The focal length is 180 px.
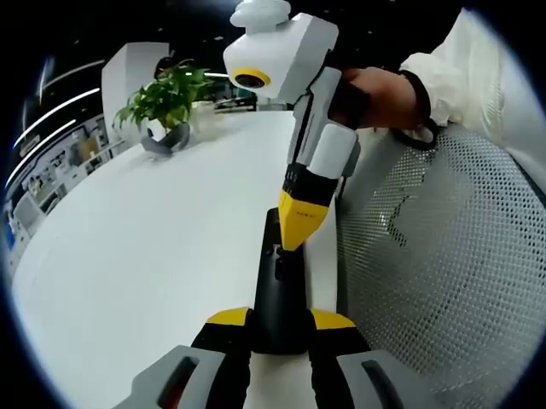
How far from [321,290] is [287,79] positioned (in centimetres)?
16.1

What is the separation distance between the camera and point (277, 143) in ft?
1.49

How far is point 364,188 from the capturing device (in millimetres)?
197

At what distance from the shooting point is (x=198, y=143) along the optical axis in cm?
51.1

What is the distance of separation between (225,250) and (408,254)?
16.8 cm

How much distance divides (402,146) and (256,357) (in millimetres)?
236

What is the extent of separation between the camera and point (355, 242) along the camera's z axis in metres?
0.18

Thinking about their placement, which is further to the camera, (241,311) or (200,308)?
(200,308)

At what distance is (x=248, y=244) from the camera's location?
179mm

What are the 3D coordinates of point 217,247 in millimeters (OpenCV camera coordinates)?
(-66, 29, 175)

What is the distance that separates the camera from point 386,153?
17.4cm

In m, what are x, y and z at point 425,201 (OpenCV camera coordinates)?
(0.122, -0.015, 0.118)

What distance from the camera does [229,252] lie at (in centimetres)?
17.0

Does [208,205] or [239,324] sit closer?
[239,324]

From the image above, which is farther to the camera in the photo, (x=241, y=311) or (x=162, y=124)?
(x=162, y=124)

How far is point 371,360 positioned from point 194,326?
0.12 meters

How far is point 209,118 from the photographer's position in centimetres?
50.8

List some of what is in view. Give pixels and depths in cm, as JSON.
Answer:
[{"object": "round white table", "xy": [153, 247], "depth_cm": 17.0}]
